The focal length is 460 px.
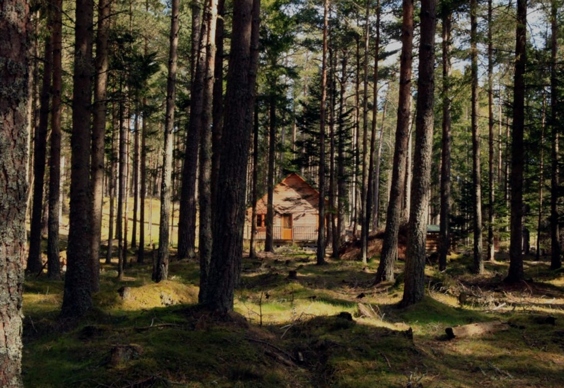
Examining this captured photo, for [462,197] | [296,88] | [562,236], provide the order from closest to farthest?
[562,236]
[462,197]
[296,88]

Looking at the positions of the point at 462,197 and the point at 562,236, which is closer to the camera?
the point at 562,236

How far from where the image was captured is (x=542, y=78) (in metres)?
20.9

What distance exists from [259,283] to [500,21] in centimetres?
1190

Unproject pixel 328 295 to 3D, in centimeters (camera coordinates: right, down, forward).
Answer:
(132, 285, 1292)

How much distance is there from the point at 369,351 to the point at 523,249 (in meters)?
35.7

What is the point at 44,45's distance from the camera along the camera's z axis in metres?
15.5

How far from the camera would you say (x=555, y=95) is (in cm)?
1769

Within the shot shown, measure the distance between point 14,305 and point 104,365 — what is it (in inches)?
78.0

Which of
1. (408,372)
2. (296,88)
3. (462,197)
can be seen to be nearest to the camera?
(408,372)

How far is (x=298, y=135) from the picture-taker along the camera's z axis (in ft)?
193

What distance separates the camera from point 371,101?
44882 mm

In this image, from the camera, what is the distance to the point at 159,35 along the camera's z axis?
1162 inches

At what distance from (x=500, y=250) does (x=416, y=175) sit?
29278mm

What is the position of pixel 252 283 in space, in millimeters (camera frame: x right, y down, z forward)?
(-987, 2977, 15392)

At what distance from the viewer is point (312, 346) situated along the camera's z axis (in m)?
7.81

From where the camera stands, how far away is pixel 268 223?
2839cm

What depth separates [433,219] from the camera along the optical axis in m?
57.4

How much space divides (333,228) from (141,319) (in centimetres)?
2193

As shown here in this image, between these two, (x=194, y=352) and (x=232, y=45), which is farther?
(x=232, y=45)

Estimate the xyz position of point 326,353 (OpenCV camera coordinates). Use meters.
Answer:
(0.72, 2.57, 7.37)

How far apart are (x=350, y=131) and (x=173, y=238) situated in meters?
19.4
